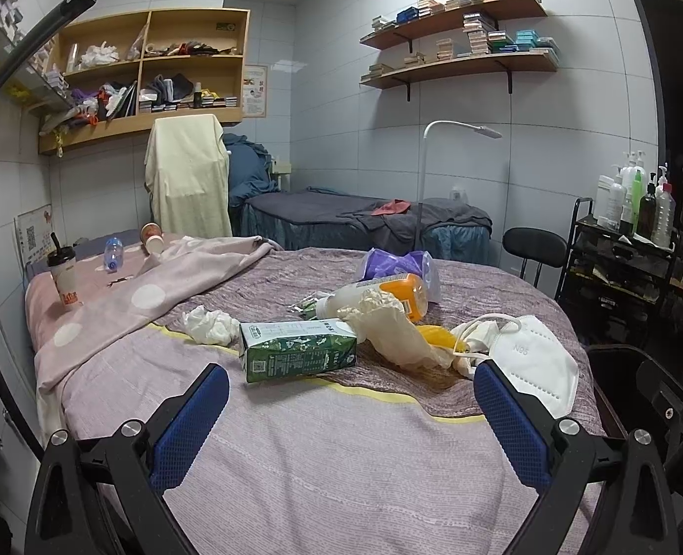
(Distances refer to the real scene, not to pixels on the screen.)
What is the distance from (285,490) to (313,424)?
73 mm

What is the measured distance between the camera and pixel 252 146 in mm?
2546

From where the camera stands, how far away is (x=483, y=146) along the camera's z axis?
1.300 meters

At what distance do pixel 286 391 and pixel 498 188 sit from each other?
4.614ft

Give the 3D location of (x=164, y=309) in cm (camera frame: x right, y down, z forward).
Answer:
(-33.0, 5.9, 49.4)

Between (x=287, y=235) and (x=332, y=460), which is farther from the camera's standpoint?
(x=287, y=235)

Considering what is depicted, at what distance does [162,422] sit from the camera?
7.1 cm

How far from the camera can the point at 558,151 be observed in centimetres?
98.6

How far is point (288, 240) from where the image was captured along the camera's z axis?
1.592 m

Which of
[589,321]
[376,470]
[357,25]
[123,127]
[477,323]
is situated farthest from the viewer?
[357,25]

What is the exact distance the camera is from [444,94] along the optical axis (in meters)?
1.393

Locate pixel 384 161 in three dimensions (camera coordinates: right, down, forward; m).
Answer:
(0.282, -0.770, 1.899)

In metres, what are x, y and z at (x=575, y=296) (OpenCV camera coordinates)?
(0.693, 0.056, 0.708)

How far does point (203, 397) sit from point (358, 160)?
7.311 feet

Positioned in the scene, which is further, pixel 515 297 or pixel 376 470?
pixel 515 297

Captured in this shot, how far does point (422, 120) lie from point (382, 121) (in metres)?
0.357

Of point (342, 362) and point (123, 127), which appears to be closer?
point (342, 362)

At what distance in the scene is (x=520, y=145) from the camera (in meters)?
1.135

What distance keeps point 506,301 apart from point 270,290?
16.63 inches

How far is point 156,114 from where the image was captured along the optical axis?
1411mm

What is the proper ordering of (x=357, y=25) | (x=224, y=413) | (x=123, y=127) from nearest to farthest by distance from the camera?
(x=224, y=413) → (x=123, y=127) → (x=357, y=25)

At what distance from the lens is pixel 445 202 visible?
1293mm

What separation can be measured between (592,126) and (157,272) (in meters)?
1.566
